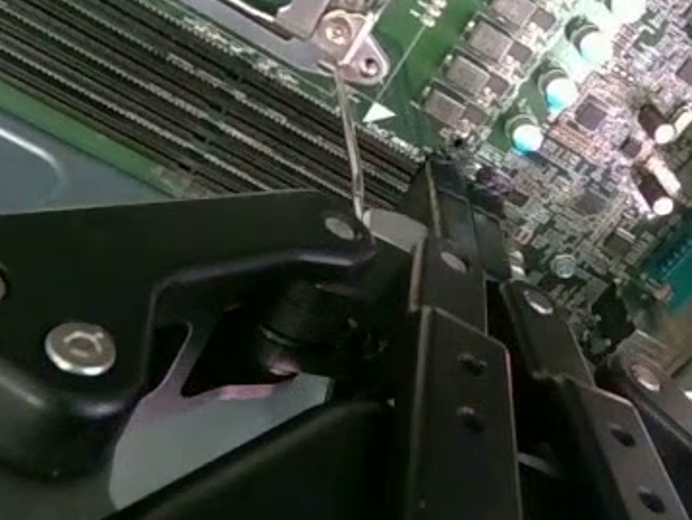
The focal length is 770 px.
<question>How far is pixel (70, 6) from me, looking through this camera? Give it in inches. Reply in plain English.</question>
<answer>Pixel (70, 6) has a depth from the camera of 7.7 inches.</answer>
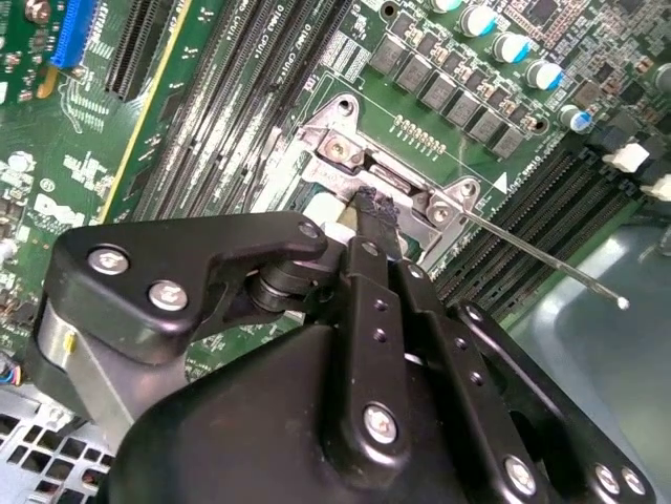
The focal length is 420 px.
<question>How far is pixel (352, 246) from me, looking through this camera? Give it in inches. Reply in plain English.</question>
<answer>Pixel (352, 246) has a depth from the camera of 4.7 inches.</answer>
